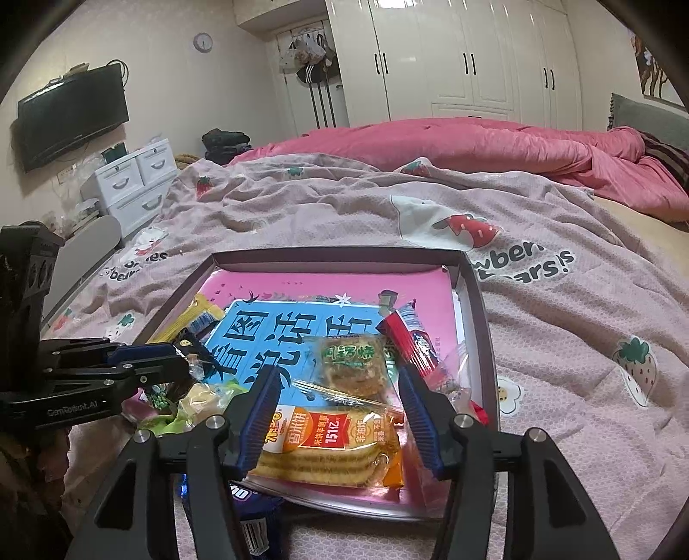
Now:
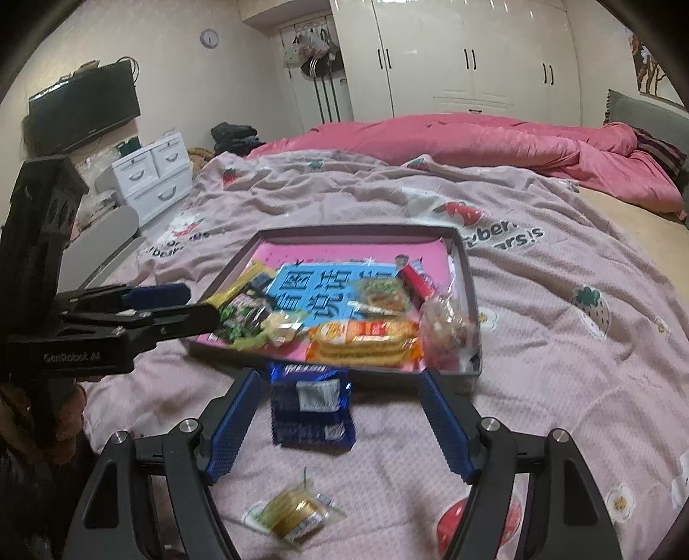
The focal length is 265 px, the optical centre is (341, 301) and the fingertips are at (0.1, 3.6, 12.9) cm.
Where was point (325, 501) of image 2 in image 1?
out of view
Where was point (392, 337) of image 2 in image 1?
[356, 449]
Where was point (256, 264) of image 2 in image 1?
[198, 301]
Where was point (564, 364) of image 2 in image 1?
[604, 460]
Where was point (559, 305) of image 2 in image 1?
[601, 367]
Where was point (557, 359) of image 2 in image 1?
[596, 453]
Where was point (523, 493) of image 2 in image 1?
out of view
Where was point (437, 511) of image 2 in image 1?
out of view
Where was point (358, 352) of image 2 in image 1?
[304, 465]
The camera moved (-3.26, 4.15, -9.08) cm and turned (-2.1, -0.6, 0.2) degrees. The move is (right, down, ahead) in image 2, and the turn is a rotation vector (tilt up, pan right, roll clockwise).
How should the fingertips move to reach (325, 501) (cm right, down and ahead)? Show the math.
Match in image 1: out of view, so can't triangulate
Estimated depth: about 14.6 cm
Right of the camera: about -1.1 cm
Down from the camera: about 14.0 cm
Offset = (right, down, depth) - fingertips = (-1.1, 14.0, 14.6) - (0.1, 3.6, 12.9) = (-1.2, 10.4, 1.7) cm
Between the fingers? no
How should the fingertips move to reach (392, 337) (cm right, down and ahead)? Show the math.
Match in image 1: (356, 449)
Lens distortion: too large to triangulate
Estimated depth: about 21.4 cm
Right of the camera = (x - centre x) * depth / focal length = (392 - 341) * 21.4 / 265 = 4.1 cm
Down from the camera = (y - centre y) * depth / focal length = (337 - 301) * 21.4 / 265 = 2.9 cm
Offset = (right, down, depth) - fingertips = (4.1, 2.9, 21.4) - (0.1, 3.6, 12.9) = (4.0, -0.7, 8.5) cm
Between the fingers? no
